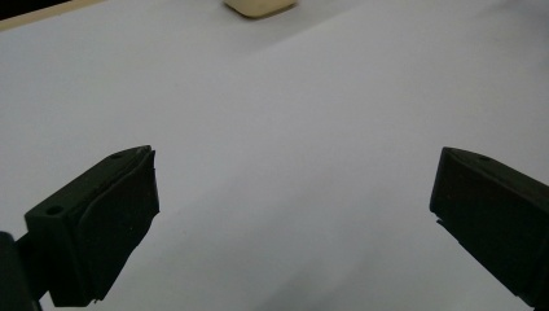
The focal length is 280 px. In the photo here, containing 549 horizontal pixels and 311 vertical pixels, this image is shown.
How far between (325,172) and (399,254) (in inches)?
2.51

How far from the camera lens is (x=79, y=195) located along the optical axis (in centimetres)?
6.3

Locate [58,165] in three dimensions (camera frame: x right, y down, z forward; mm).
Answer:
(-152, 7, 196)

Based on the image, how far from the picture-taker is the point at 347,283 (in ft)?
0.47

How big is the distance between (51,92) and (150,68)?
8.8 centimetres

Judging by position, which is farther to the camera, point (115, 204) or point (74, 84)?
point (74, 84)

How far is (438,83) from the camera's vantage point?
23.7cm

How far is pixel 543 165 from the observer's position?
0.18m

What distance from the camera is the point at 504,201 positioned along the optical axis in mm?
69

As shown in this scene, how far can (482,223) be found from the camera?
0.246ft

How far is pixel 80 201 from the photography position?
61mm

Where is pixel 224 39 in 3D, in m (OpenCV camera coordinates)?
(-0.052, -0.122, 0.294)

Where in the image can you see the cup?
[259,5]

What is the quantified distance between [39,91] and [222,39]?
0.17 metres

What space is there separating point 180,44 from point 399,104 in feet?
0.72

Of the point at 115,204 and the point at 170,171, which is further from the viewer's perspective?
the point at 170,171

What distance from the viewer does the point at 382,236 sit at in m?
0.16
